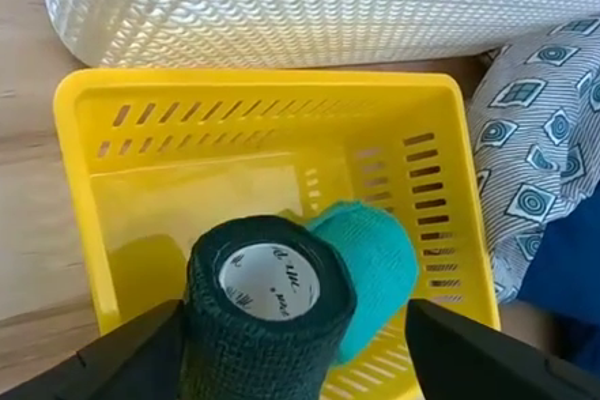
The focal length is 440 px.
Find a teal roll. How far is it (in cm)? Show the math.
Location: (378, 261)
Opposite edges: (353, 201), (379, 331)
Apparent size = √((379 − 353)² + (331 − 201)²) = 133 px
Actual size ≈ 4.6 cm
Depth = focal length × actual size / apparent size = 440 × 4.6 / 133 = 15.2 cm
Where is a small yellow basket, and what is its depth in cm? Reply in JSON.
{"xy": [113, 193], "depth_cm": 15.3}
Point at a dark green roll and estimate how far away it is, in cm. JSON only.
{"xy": [208, 358], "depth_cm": 10.0}
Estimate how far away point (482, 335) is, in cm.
8.2
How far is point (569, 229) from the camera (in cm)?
23.3
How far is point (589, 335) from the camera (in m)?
0.282
